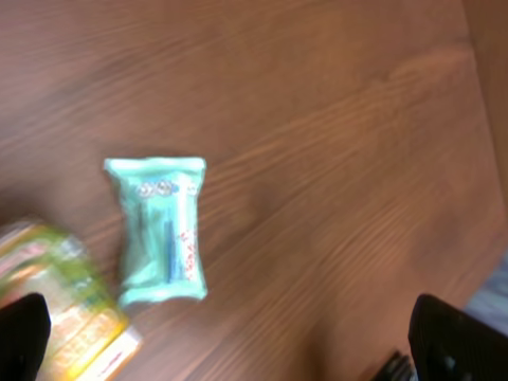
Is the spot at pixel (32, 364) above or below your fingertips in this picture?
below

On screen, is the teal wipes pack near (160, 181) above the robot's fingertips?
yes

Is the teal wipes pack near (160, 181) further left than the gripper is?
yes

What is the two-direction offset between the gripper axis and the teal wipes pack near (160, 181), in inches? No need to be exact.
left: 2; down: 2

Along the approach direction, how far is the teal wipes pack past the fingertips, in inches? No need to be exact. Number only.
7

